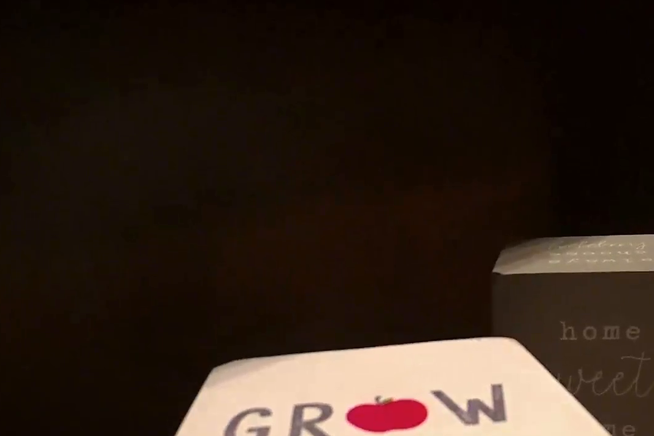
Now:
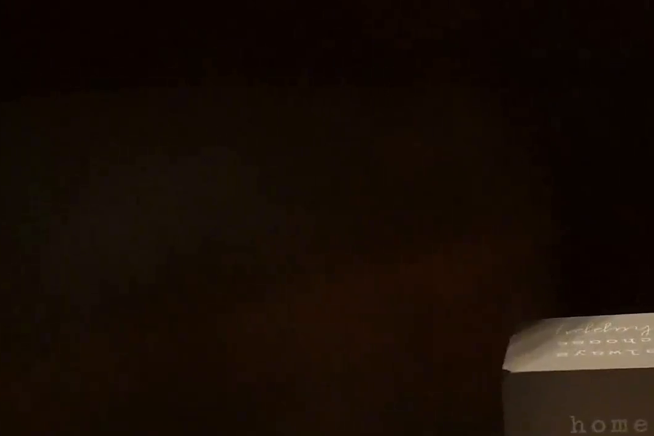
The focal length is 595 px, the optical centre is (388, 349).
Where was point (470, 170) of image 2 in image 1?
[467, 106]
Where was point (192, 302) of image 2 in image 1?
[175, 217]
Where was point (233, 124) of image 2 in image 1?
[224, 36]
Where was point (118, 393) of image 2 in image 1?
[96, 306]
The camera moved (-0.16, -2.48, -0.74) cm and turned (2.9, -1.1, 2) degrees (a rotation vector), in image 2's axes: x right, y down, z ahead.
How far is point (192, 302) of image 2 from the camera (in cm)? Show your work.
Match in image 1: (175, 217)
Lens distortion: small
Corrected for the turn = (175, 217) rotated by (-2.9, 1.1, -2) degrees = (186, 256)
Disparity in y = 256 - 302 = -46 px
Pixels from centre = 256 - 349 = -93 px
Depth = (focal length × move down - pixels from centre × move ahead) / disparity = (595 × (-2.48) - (-93) × (-0.74)) / (-46) = (-1475.6 - 68.82) / (-46) = -1544.42 / (-46) = 33.6 cm
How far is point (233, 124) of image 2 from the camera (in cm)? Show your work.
Match in image 1: (224, 36)
Lens distortion: too large to triangulate
Depth by eye ≈ 33.2 cm
